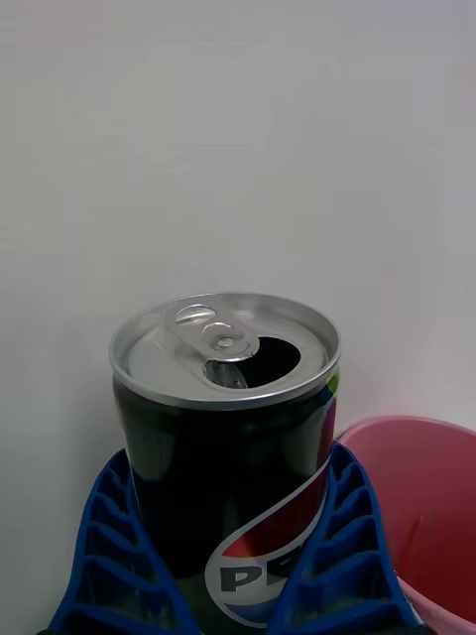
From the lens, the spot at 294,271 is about 21.5 cm away.
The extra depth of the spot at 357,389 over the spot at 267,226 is 10.0 cm.
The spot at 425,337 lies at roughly 32.4 cm from the camera.
